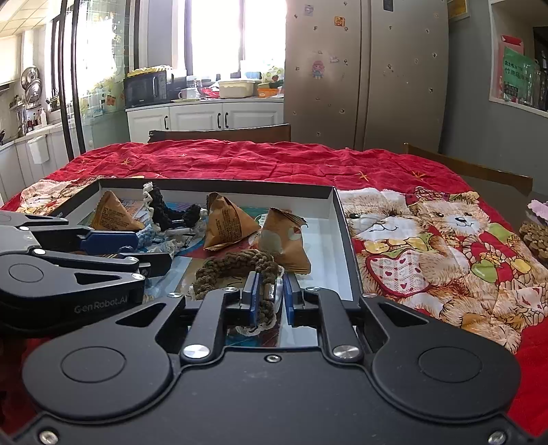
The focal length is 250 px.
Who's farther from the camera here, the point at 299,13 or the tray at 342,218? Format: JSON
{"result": "point at 299,13"}

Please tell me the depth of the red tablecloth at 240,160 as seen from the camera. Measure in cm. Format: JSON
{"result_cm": 44.3}

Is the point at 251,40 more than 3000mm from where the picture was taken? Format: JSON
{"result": false}

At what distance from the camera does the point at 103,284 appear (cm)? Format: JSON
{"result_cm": 9.5}

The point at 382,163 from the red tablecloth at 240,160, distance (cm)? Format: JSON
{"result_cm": 27.4}

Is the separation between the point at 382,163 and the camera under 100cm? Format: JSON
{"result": true}

